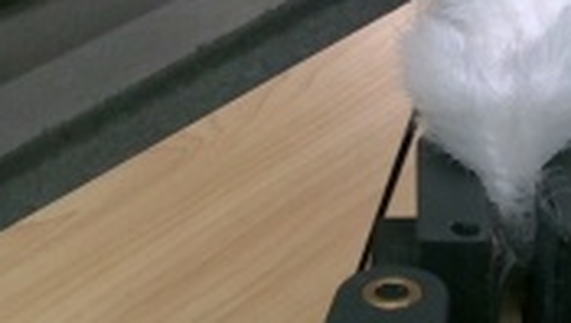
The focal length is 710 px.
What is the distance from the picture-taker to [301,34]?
4.810ft

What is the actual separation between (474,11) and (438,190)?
0.105 ft

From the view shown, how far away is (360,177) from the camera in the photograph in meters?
0.408

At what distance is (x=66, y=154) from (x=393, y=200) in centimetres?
107.8

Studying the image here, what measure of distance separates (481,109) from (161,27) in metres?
1.515

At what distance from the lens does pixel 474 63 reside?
0.322 feet

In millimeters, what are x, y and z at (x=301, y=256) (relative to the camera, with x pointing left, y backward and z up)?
(-10, -380, -50)

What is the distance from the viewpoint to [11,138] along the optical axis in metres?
1.414

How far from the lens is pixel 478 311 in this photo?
7.8cm

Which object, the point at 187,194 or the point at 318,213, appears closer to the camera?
the point at 318,213

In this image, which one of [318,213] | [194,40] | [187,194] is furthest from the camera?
[194,40]

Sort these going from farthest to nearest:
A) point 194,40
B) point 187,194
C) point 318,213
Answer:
point 194,40 → point 187,194 → point 318,213

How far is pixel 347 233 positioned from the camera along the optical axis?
38.3 cm

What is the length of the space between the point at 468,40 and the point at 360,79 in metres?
0.364

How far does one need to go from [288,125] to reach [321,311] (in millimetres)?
136

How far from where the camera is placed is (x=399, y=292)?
0.232 ft

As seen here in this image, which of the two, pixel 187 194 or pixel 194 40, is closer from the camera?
pixel 187 194

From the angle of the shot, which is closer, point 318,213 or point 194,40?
point 318,213

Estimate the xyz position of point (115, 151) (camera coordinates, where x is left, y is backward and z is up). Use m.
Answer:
(0.293, -1.349, 0.019)

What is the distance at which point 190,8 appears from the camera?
62.49 inches

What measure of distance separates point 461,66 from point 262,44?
1.396 meters

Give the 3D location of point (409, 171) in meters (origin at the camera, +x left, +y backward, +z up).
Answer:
(-0.072, -0.401, -0.006)

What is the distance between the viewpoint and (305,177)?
0.417 m
